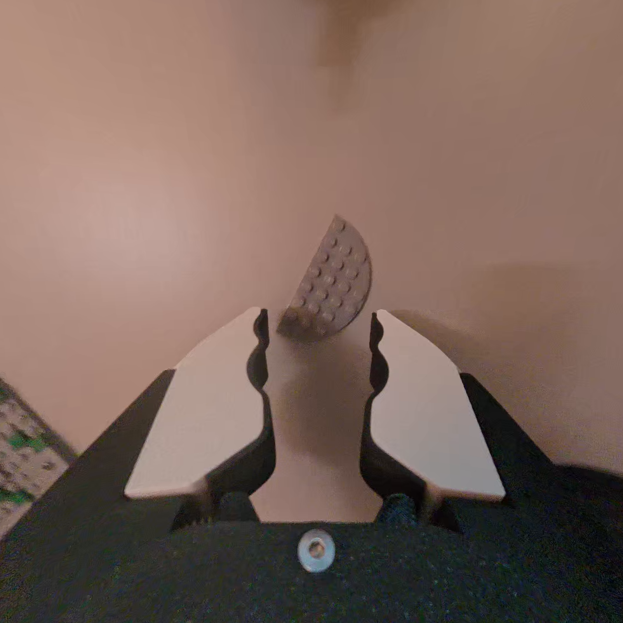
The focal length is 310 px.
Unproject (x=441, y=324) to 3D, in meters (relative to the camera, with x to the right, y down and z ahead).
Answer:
(0.067, 0.008, 0.157)

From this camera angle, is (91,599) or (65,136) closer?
(91,599)

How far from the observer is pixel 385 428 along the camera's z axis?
0.234 feet

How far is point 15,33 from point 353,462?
0.834 feet

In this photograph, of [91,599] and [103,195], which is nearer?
[91,599]

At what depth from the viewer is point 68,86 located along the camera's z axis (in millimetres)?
152

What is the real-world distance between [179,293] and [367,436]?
0.126 metres

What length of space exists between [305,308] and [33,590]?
0.128 meters

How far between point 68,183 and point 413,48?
0.168 metres

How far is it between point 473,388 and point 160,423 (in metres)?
0.082

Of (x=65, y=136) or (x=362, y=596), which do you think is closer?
(x=362, y=596)

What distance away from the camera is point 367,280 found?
0.155 meters

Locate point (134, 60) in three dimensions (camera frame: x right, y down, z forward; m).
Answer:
(-0.077, -0.108, 0.150)

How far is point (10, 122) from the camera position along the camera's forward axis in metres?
0.155

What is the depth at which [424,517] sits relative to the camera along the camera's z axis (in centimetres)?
6.1

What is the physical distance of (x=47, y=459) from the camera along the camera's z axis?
16.5 centimetres

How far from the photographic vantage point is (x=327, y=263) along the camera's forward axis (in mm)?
156

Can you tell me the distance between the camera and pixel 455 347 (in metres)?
0.158

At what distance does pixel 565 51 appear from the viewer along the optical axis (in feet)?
0.469

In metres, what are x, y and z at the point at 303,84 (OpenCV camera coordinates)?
(-0.003, -0.100, 0.149)

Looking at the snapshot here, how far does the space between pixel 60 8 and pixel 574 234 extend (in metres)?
0.252
